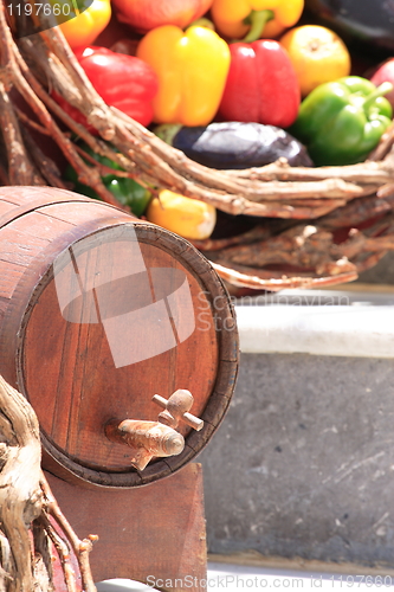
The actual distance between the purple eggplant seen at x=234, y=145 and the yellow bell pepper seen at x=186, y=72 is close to 9.4 centimetres.
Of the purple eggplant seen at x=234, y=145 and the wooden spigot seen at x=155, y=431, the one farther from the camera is the purple eggplant.
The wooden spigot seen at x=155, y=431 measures 4.4 centimetres across.
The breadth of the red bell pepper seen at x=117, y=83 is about 8.6 centimetres.
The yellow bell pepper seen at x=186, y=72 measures 7.6 centimetres across.
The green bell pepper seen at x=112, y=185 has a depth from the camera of 102.1 centimetres.
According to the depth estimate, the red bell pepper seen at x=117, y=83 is 101.0 centimetres from the camera.
